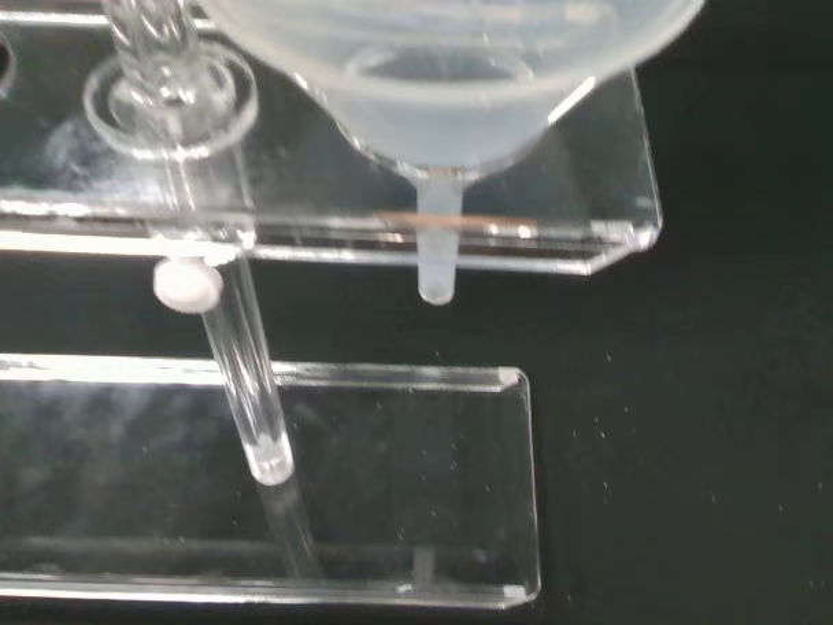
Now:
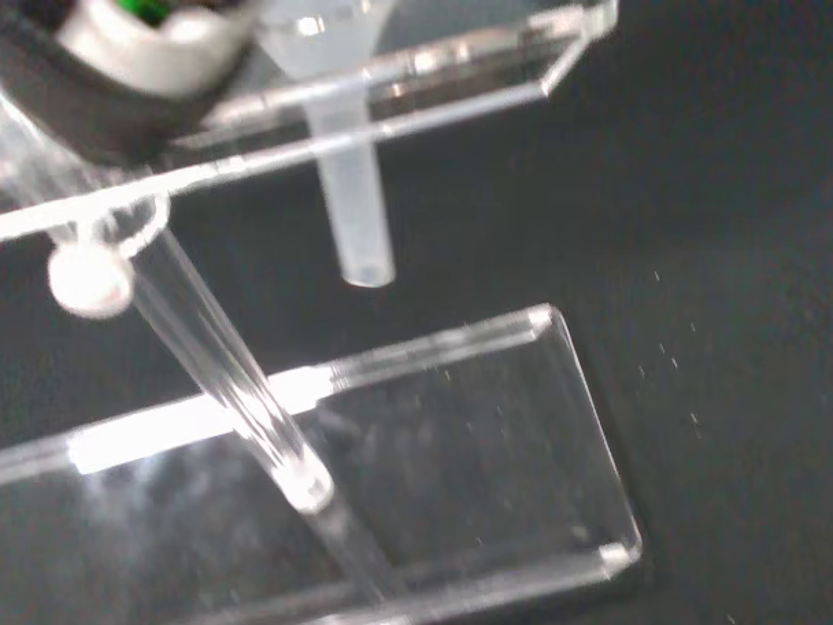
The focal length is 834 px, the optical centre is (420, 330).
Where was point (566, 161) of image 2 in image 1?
hidden
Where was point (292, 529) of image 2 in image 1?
[245, 495]
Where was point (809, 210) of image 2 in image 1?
[754, 345]
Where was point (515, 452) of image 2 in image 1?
[455, 483]
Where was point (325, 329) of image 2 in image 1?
[318, 325]
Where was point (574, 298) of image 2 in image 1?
[540, 362]
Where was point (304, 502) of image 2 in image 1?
[263, 474]
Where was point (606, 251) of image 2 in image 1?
[578, 329]
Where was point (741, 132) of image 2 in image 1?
[719, 258]
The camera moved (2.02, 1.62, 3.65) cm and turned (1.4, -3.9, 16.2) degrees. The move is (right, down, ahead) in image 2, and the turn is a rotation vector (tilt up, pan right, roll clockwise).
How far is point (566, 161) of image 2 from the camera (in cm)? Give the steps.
Same point in image 1: hidden, so can't triangulate
Depth ≈ 35.7 cm
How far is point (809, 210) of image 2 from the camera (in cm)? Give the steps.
Same point in image 1: (754, 345)
Lens distortion: small
Without the rotation = (754, 345) rotated by (-1.4, 3.9, -16.2) degrees = (814, 261)
Parallax in y = 261 - 210 = 51 px
Pixels from centre = 261 - 330 = -69 px
Depth = (focal length * move down - pixels from centre * move ahead) / parallax = (834 * 1.62 - (-69) * 3.65) / 51 = (1351.08 - (-251.85)) / 51 = 1602.93 / 51 = 31.4 cm
